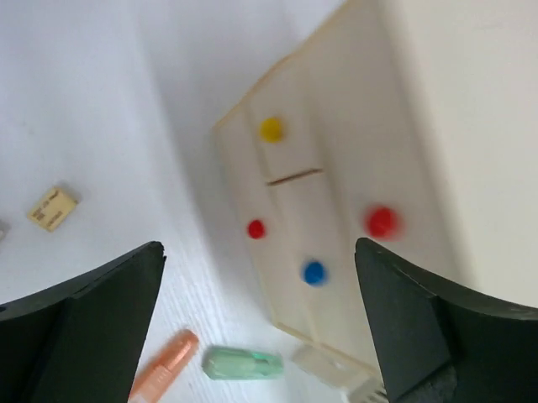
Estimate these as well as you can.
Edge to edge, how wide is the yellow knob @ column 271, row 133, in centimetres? approximately 1.7 cm
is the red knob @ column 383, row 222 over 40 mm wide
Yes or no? no
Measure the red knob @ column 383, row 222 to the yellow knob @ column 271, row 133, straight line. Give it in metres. approximately 0.109 m
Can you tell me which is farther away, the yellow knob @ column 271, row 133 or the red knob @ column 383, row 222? the yellow knob
